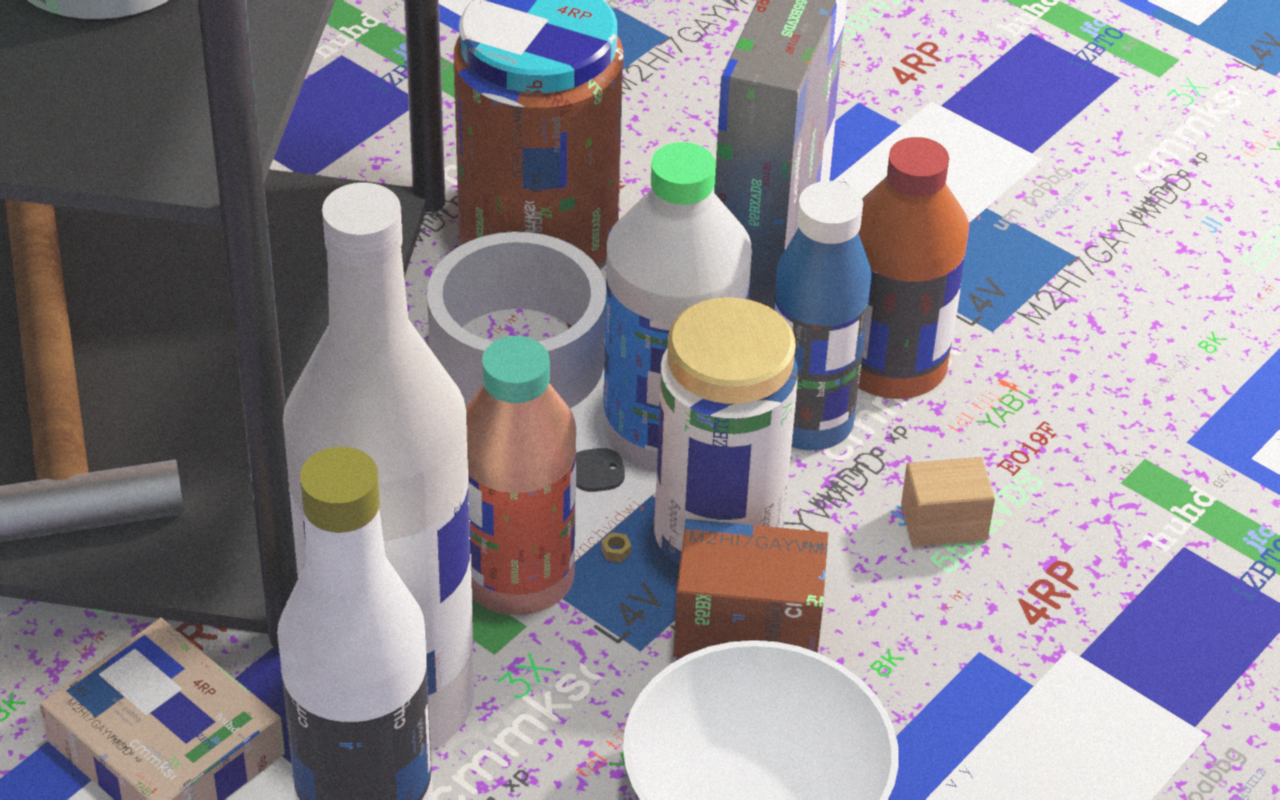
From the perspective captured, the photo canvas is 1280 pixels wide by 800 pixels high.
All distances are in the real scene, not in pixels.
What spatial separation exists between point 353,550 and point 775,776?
0.270 m

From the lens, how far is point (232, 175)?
1.074 meters

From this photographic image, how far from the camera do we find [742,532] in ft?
4.201

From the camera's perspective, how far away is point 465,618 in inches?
47.69

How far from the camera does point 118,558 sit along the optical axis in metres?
1.311

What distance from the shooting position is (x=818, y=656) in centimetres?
124.5

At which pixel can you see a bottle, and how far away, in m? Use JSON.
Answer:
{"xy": [825, 312], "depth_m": 1.316}

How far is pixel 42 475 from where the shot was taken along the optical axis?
131.8cm

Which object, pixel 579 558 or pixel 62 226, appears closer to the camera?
pixel 579 558

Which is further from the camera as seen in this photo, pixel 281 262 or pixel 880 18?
pixel 880 18

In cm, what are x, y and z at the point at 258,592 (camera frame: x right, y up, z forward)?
(-18.2, -9.2, 129.8)

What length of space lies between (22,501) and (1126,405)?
0.561m

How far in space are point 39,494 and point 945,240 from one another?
1.500 feet

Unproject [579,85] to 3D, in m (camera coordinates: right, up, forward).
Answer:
(-0.031, 0.159, 1.378)

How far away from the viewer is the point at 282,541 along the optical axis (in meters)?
1.230

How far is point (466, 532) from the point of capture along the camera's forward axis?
3.863 ft
